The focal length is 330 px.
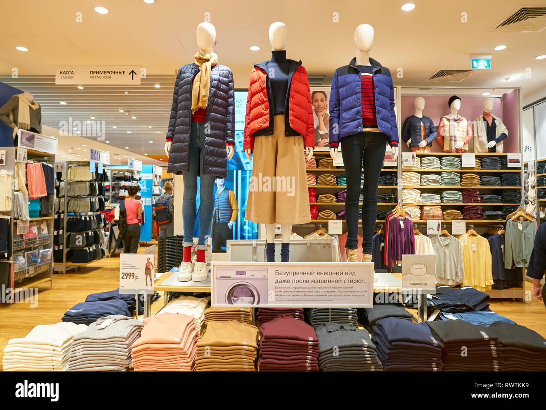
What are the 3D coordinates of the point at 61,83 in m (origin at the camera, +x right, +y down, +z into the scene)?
(-2.87, -1.65, 4.46)

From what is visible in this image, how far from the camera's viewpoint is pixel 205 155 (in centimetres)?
233

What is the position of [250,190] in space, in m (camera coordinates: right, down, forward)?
(-0.16, -0.10, 2.35)

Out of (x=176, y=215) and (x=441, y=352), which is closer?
(x=441, y=352)

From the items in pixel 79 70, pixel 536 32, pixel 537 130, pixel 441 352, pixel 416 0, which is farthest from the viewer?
pixel 537 130

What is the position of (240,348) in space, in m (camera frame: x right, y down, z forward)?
(-0.18, 0.77, 1.76)

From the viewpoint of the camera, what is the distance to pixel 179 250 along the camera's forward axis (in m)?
3.51

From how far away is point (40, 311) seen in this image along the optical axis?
3.77m

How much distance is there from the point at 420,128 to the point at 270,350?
428 cm

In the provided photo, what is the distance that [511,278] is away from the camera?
183 inches

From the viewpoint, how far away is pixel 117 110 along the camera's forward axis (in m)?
6.91

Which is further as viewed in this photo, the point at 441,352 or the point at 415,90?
the point at 415,90

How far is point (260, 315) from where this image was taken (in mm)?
2220

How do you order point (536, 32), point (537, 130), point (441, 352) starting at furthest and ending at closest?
1. point (537, 130)
2. point (536, 32)
3. point (441, 352)

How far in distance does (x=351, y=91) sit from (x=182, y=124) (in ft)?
3.99

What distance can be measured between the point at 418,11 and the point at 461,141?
7.57ft

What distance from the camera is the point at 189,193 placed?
245 centimetres

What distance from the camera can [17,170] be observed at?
14.7 feet

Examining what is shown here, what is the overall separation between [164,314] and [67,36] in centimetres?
373

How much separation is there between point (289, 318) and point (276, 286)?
0.71 ft

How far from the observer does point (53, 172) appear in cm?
519

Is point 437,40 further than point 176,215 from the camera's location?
No

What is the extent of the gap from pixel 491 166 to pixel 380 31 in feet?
8.85
